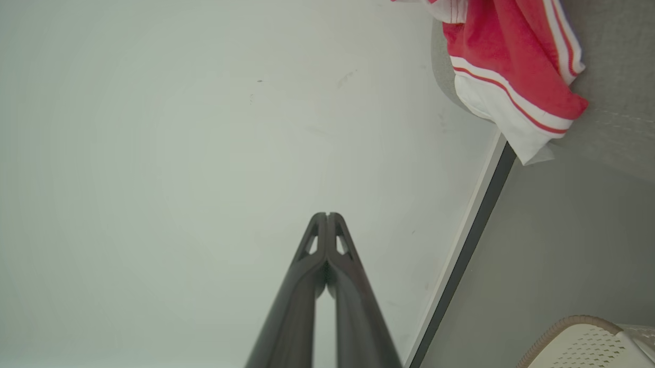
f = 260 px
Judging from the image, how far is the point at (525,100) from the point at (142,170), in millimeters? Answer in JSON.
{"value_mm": 677}
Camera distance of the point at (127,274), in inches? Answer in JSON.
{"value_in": 26.7}
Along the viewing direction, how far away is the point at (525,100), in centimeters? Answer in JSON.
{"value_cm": 18.2}
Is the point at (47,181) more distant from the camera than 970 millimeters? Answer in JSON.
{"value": false}
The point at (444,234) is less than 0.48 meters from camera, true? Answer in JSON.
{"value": false}
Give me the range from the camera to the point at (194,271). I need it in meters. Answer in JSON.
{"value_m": 0.687}
